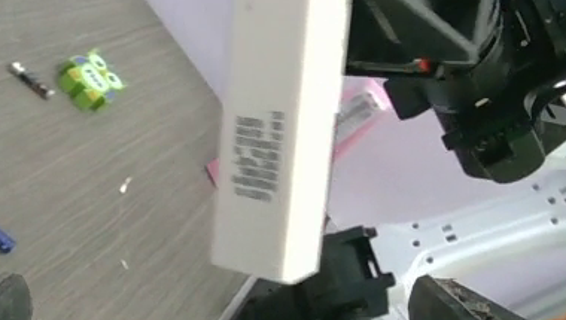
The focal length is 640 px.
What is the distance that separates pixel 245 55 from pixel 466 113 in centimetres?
20.3

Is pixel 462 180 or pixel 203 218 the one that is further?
pixel 462 180

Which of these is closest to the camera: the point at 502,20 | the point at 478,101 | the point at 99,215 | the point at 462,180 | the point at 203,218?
the point at 502,20

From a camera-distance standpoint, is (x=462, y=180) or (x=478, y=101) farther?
(x=462, y=180)

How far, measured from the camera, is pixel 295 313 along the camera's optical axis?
59.0 centimetres

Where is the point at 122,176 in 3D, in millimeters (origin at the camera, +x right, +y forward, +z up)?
(-153, 605, -16)

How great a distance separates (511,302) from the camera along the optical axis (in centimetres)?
88.1

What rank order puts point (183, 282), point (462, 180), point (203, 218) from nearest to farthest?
point (183, 282) < point (203, 218) < point (462, 180)

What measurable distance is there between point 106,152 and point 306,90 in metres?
0.453

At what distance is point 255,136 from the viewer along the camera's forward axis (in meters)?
0.192

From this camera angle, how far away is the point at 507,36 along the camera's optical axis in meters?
0.325

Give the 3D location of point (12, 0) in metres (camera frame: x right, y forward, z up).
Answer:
(-0.262, 0.618, 0.154)

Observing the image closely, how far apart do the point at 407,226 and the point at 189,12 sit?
45.3 centimetres

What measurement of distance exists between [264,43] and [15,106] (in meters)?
0.417

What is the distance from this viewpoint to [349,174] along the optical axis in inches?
35.25

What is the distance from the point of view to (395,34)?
21.7 cm

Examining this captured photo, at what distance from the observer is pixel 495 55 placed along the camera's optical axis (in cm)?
32.0

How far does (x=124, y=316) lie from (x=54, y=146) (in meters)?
0.161

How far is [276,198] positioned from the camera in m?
0.190

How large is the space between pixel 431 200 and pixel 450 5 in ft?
2.173

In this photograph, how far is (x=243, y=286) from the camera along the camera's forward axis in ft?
2.171

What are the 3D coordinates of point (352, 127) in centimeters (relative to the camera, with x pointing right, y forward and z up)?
(7.2, 69.5, 3.4)

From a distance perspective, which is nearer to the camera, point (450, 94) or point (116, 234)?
point (450, 94)
